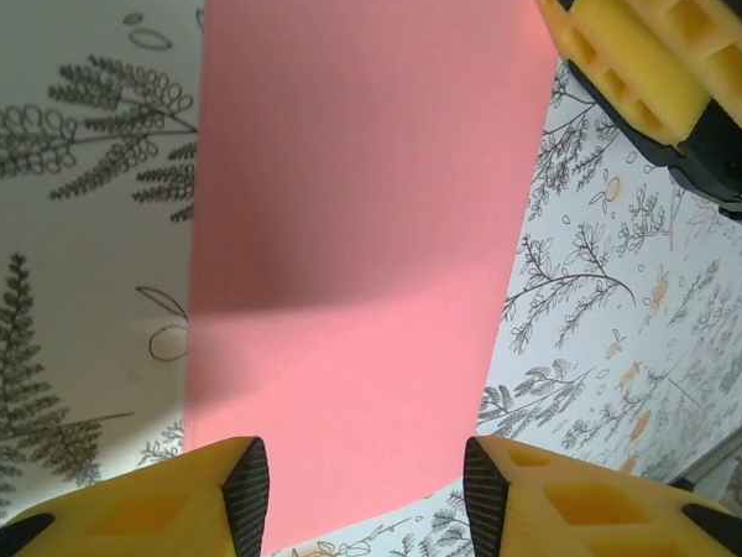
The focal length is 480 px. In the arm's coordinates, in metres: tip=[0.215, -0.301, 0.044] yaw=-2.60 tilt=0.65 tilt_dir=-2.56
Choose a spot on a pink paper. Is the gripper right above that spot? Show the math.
Pink paper: pixel (372, 113)
Where the gripper would land: (287, 383)
Gap right in the image ≈ 0.026 m
Gap up in the image ≈ 0.060 m
Image right, in the arm's axes = (cos(yaw), sin(yaw)) = (cos(-2.60), sin(-2.60)) = (-0.857, -0.516)
Image up, in the arm's axes = (-sin(yaw), cos(yaw)) = (0.516, -0.857)
Move = gap right * image right + gap up * image up = 0.026 * (-0.857, -0.516) + 0.060 * (0.516, -0.857) = (0.009, -0.065) m
Target = tip + move = (0.215, -0.301) + (0.009, -0.065) = (0.224, -0.366) m
Distance to move = sqrt(0.009^2 + (-0.065)^2) = 0.066 m
Lined up (within 0.02 m)? 0.066 >= 0.02, so no
